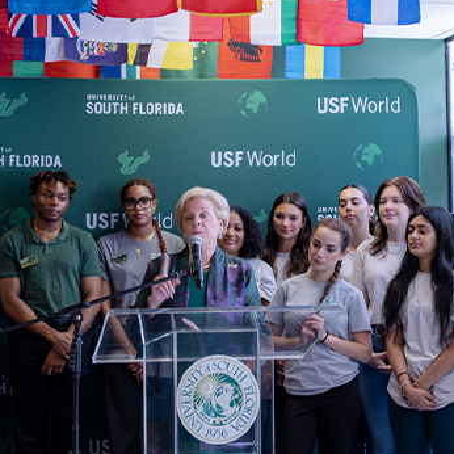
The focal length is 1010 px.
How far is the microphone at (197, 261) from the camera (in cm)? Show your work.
Edges: (195, 233), (200, 289)
True span parallel to the image plane ≈ 22.5 cm
Span in pixels = sqrt((200 - 195)^2 + (289 - 233)^2) = 56 px
Depth = focal length * true span / span in pixels = 1010 * 22.5 / 56 = 405.8 cm
